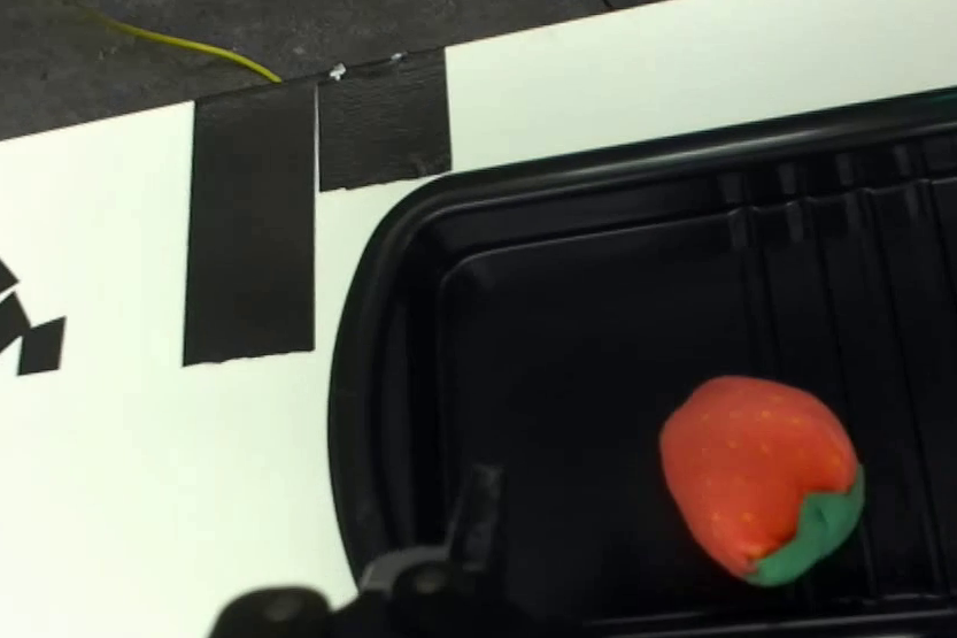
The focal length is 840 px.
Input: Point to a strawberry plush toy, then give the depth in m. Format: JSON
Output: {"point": [755, 459], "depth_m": 0.202}
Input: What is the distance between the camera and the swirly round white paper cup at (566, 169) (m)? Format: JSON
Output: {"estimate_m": null}
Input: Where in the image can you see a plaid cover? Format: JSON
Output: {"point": null}
